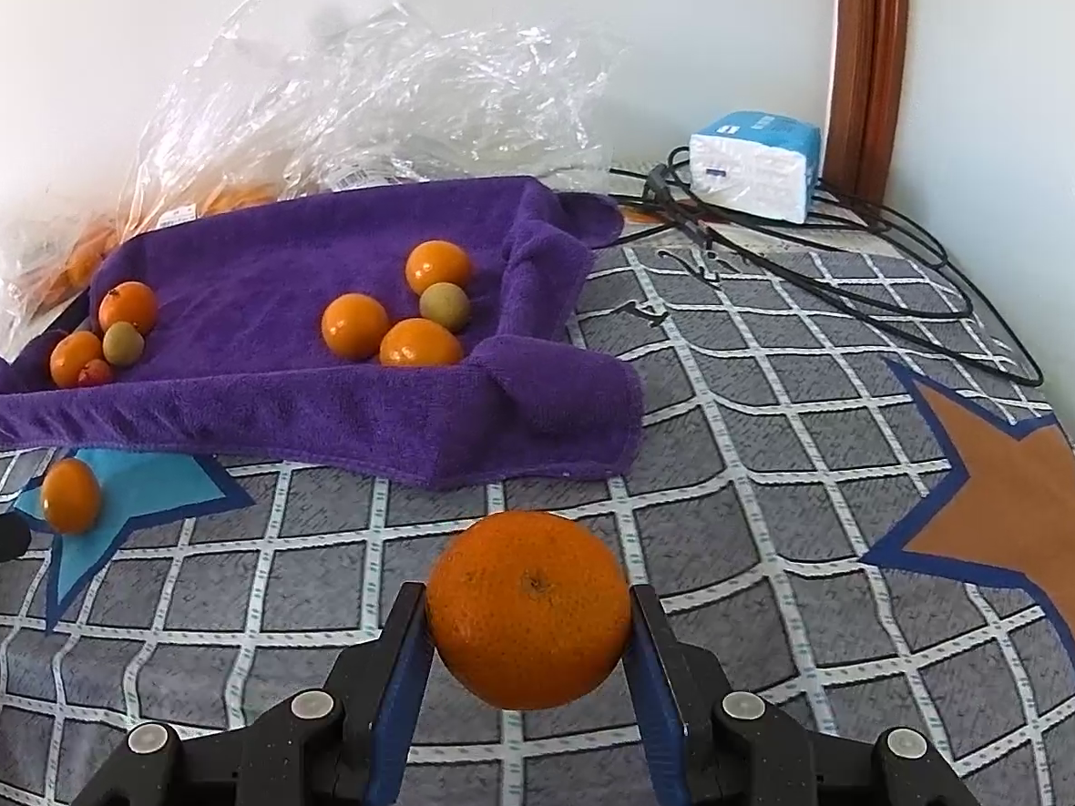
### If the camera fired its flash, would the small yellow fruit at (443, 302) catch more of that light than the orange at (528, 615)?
no

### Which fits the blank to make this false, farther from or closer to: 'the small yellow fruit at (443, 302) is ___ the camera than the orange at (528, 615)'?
closer to

